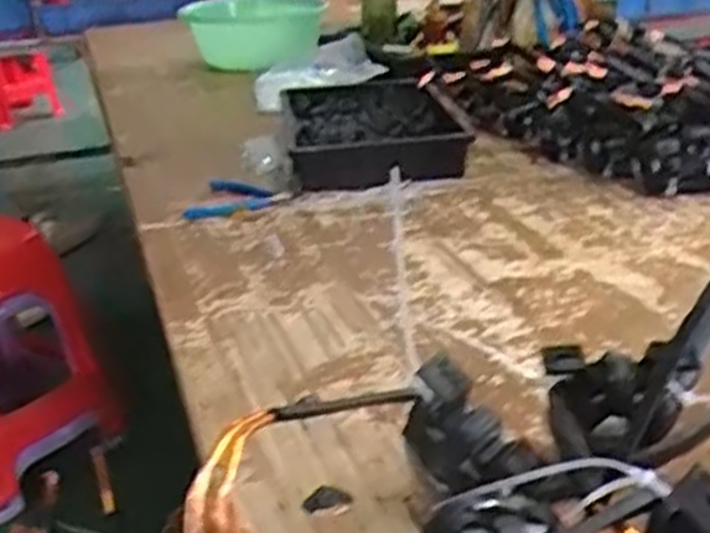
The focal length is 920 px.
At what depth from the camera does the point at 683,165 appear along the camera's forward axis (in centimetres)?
107.7

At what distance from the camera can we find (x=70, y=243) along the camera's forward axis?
2284 millimetres

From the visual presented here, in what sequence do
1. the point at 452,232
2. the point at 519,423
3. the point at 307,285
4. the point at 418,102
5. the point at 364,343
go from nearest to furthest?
1. the point at 519,423
2. the point at 364,343
3. the point at 307,285
4. the point at 452,232
5. the point at 418,102

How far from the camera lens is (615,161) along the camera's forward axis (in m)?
1.147

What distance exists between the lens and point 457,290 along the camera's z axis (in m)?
0.902

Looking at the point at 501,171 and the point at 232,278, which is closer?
the point at 232,278

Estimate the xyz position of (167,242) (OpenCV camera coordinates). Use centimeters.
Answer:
(-21.3, -2.8, 106.0)

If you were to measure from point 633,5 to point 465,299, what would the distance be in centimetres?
170.6

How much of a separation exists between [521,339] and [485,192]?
1.244ft

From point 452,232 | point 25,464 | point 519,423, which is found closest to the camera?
point 519,423

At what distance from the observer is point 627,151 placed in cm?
113.0

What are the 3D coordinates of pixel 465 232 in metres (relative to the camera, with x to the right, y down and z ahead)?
(0.125, -0.039, 1.036)

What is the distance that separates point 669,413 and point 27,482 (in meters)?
1.410

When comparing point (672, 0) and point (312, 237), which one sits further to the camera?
point (672, 0)

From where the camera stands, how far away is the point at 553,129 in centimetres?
126.0

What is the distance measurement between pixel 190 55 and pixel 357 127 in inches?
29.29

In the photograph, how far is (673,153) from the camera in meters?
1.077

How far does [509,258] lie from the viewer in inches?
37.85

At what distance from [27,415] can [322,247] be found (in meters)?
0.967

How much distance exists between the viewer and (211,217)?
1.160m

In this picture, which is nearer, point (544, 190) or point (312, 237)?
point (312, 237)

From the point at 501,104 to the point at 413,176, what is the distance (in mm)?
317

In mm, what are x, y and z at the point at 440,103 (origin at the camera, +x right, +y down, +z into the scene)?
(130, -248, 1392)
